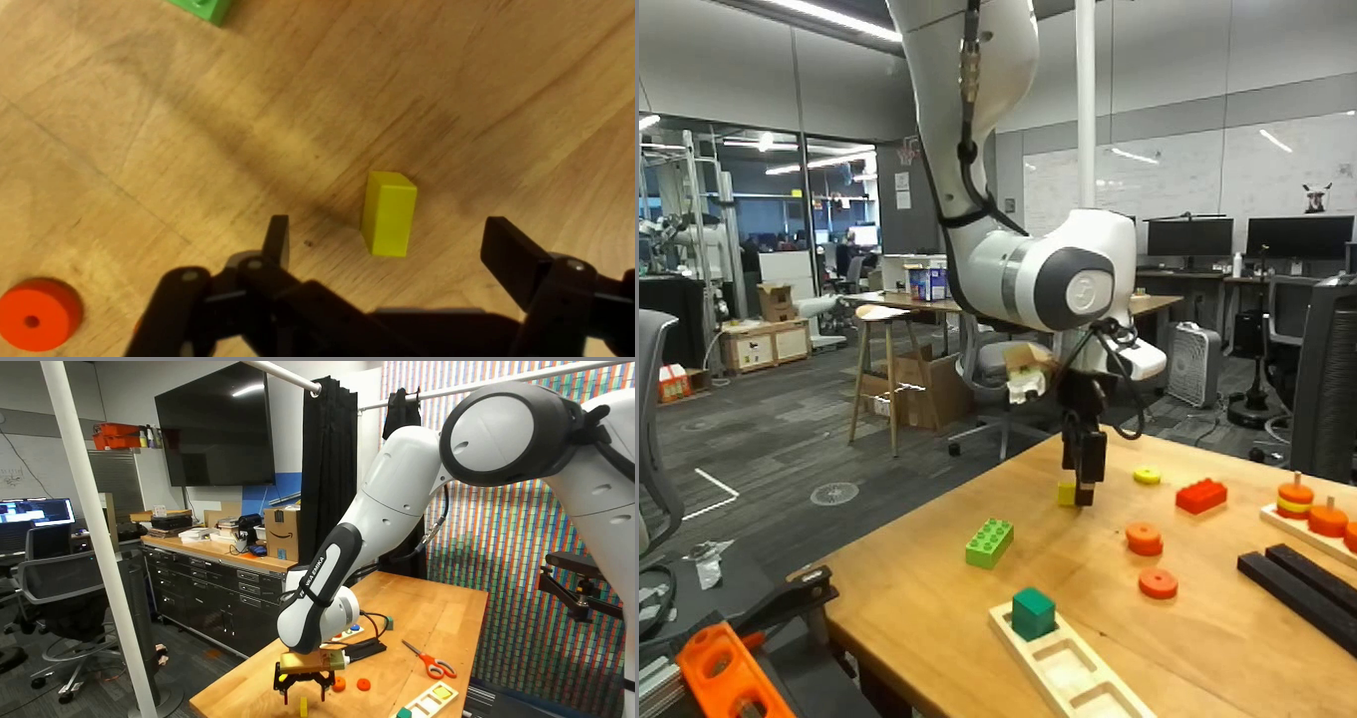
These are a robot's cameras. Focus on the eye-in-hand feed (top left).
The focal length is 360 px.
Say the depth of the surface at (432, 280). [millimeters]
~192 millimeters
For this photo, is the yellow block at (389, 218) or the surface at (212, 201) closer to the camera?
the yellow block at (389, 218)
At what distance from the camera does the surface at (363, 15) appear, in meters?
~0.156 meters
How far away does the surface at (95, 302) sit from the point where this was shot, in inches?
~7.4 inches
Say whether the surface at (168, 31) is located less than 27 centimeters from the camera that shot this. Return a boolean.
true
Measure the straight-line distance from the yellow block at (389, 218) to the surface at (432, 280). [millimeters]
~66 millimeters
